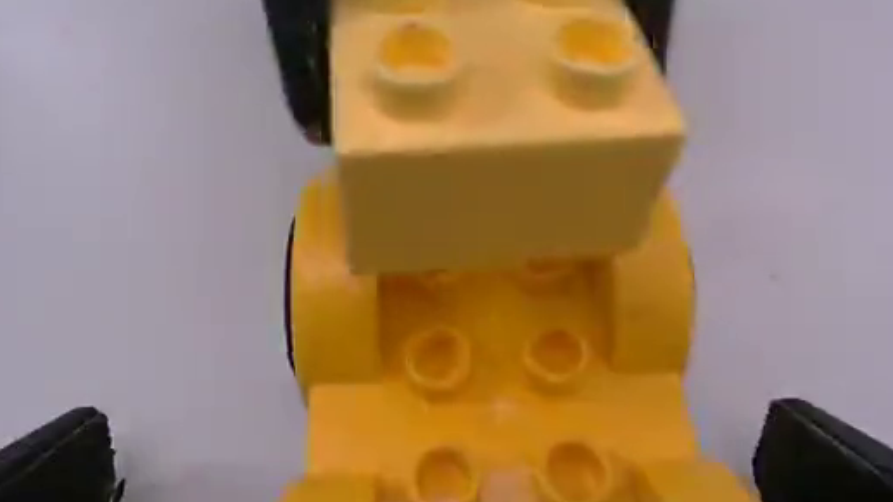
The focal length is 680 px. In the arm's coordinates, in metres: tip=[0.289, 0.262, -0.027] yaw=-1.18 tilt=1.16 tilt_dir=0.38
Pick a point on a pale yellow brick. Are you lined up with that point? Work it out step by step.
Pale yellow brick: pixel (493, 99)
Spot straight below the gripper: (438, 442)
Offset right in the image: about 0.004 m
Offset up in the image: about 0.013 m
Image right, in the arm's axes = (cos(yaw), sin(yaw)) = (cos(-1.18), sin(-1.18)) = (0.381, -0.925)
Image up, in the arm's axes = (-sin(yaw), cos(yaw)) = (0.925, 0.381)
Move = offset right * image right + offset up * image up = 0.004 * (0.381, -0.925) + 0.013 * (0.925, 0.381) = (0.014, 0.001) m
Target = tip + move = (0.289, 0.262) + (0.014, 0.001) = (0.303, 0.263) m
Length of the move = sqrt(0.014^2 + 0.001^2) = 0.014 m
Lined up (within 0.02 m)? 0.014 < 0.02, so yes
